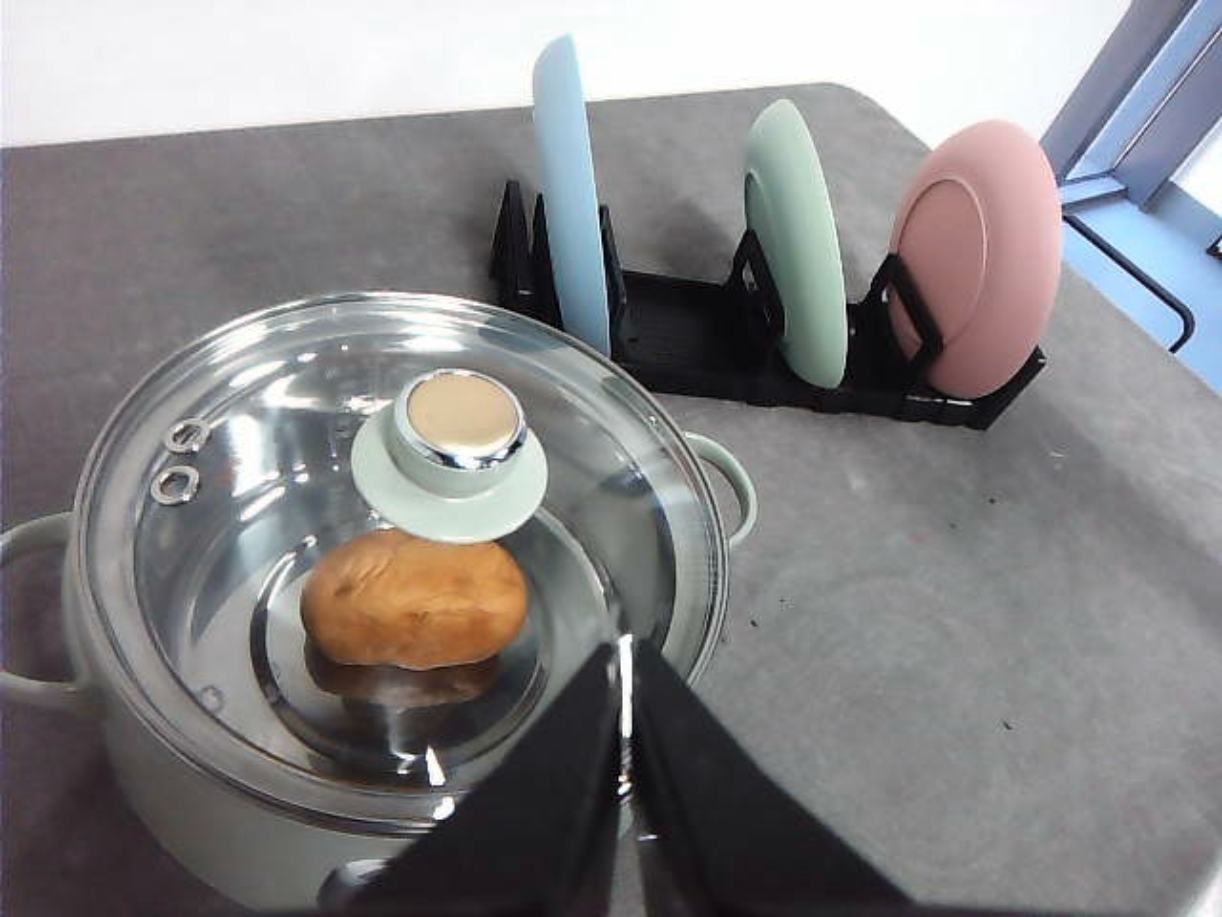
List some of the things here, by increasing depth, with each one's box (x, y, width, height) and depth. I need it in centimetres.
glass pot lid: [76, 294, 650, 539], 35.2 cm
brown bread roll: [302, 529, 225, 142], 35.8 cm
light blue plate: [533, 36, 78, 319], 46.8 cm
green plate: [745, 99, 103, 289], 53.0 cm
pink plate: [888, 120, 174, 277], 59.3 cm
black dish rack: [491, 180, 555, 250], 67.0 cm

